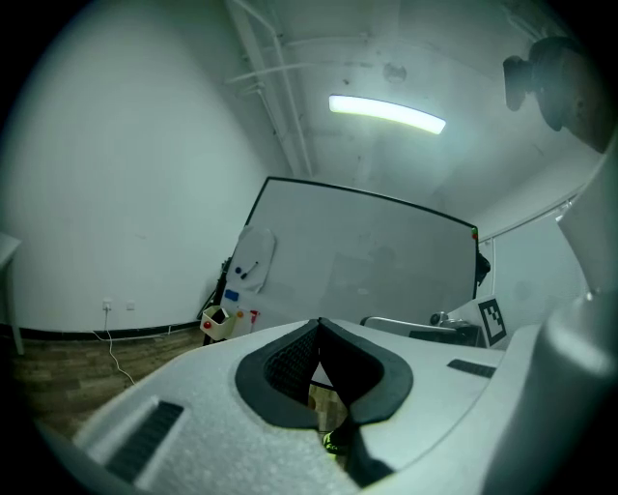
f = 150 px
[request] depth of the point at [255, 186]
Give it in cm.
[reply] 244.2 centimeters
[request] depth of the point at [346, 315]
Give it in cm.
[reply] 53.7 centimeters
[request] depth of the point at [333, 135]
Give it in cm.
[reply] 225.6 centimeters
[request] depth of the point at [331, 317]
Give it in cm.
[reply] 54.1 centimeters
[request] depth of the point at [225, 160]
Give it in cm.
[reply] 165.0 centimeters
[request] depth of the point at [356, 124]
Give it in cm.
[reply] 190.3 centimeters
